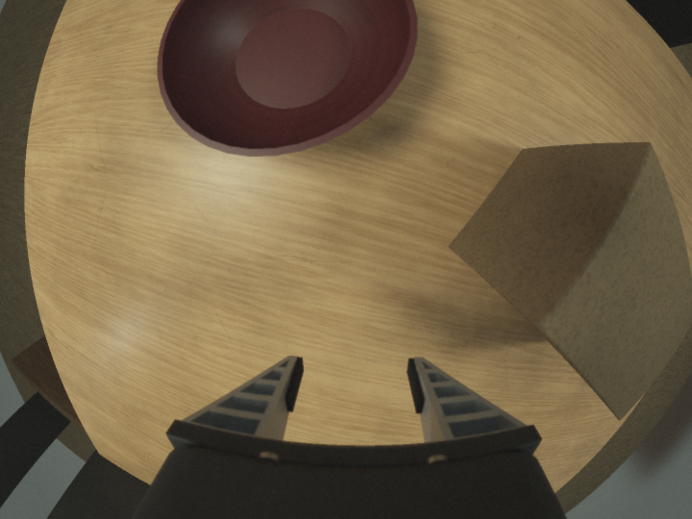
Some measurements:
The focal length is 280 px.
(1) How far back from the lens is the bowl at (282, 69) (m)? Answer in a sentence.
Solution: The bowl at (282, 69) appears at a camera distance of 0.117 metres.
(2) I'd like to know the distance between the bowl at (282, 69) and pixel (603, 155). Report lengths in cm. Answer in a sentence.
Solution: The distance separating the bowl at (282, 69) and pixel (603, 155) is roughly 14.6 centimetres.
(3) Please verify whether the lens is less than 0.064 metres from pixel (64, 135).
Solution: no
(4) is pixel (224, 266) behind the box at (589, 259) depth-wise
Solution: yes
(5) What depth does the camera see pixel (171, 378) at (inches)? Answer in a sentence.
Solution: The z-distance from the camera to pixel (171, 378) is 7.3 inches.
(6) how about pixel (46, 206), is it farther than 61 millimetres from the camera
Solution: yes
